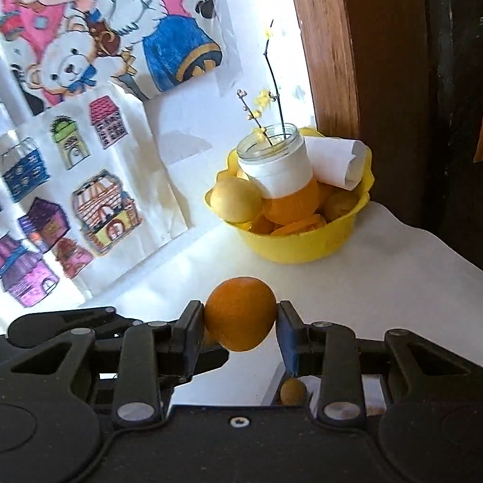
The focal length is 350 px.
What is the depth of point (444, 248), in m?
0.435
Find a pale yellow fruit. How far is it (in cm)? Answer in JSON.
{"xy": [234, 199], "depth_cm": 41.0}
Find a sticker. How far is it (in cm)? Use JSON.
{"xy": [106, 210], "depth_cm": 43.6}
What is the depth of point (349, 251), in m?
0.479
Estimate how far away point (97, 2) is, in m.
0.327
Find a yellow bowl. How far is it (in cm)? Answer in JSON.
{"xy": [310, 246], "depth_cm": 43.6}
